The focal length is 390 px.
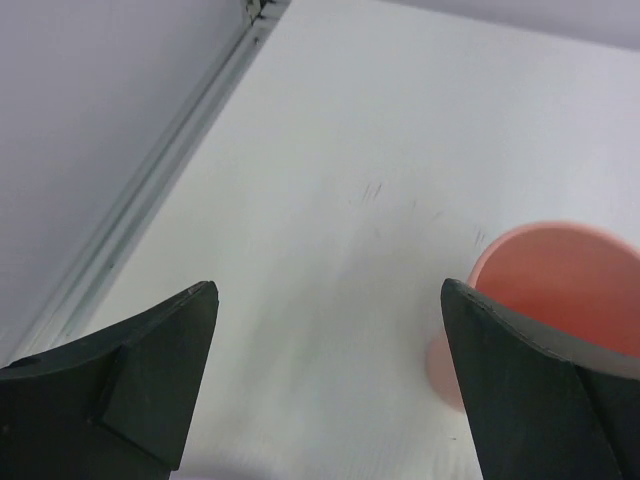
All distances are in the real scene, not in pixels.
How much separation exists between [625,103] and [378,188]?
24.4 centimetres

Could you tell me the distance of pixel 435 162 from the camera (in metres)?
0.333

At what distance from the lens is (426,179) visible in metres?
0.326

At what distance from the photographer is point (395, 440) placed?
0.798 feet

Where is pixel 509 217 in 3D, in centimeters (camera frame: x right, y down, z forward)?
(14.5, -1.8, 30.6)

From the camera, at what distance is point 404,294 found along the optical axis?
11.18 inches

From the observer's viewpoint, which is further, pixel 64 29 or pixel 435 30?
pixel 435 30

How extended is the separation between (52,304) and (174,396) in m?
0.264

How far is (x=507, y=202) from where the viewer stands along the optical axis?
312 millimetres

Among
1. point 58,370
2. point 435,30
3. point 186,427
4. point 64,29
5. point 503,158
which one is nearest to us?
point 58,370

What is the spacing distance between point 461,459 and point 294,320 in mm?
137

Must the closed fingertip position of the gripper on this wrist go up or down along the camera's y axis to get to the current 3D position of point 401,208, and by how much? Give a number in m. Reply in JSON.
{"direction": "up", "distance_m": 0.045}

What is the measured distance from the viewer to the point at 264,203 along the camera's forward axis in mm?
324

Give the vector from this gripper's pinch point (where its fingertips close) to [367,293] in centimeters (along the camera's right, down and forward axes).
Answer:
(3.0, 1.9, 13.7)

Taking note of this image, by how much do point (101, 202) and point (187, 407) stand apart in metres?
0.288

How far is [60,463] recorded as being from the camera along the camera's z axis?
6.8 cm

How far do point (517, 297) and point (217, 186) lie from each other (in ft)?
0.802

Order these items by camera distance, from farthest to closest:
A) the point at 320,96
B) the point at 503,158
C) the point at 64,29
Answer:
the point at 320,96
the point at 503,158
the point at 64,29

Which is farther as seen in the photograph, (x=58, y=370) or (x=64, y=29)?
(x=64, y=29)

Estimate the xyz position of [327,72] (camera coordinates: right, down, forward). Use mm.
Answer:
(2, -167, 387)

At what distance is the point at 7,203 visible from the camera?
277 mm

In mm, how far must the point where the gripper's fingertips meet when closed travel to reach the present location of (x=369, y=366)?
135

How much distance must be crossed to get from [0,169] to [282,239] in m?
0.200

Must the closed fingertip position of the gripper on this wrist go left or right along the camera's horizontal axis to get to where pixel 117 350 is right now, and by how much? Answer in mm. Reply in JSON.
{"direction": "left", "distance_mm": 45}

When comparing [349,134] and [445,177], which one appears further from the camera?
[349,134]

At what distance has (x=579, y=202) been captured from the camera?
309mm

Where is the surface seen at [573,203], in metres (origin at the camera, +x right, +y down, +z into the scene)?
(0.198, -0.030, 0.309)
